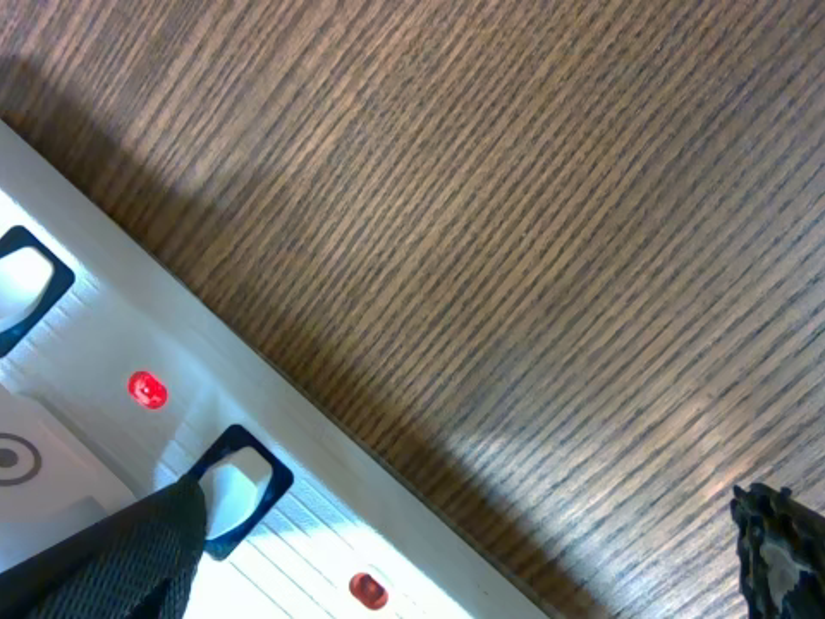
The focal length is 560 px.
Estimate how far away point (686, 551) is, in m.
0.11
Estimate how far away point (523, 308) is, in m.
0.11
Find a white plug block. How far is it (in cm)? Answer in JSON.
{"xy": [234, 480], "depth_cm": 10.0}
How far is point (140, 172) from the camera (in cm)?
11.7
